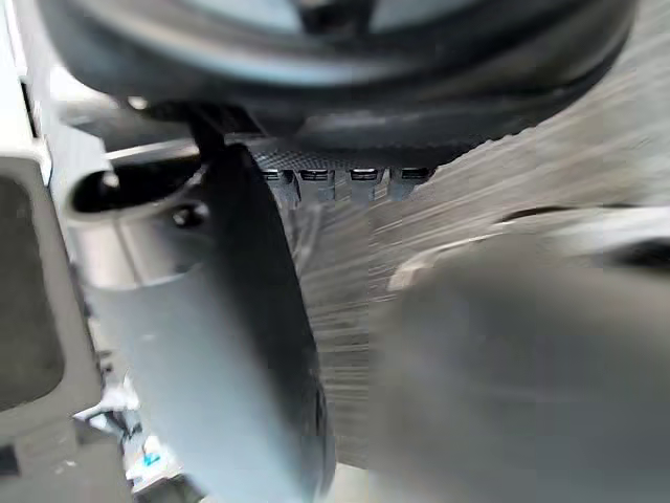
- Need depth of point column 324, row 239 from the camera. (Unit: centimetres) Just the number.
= 84.1
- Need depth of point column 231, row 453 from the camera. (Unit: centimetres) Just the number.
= 6.2
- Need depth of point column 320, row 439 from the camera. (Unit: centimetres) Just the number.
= 7.5
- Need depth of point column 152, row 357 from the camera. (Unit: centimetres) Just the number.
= 5.1
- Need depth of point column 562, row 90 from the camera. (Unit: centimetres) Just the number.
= 5.1
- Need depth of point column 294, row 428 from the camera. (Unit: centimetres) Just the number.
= 6.5
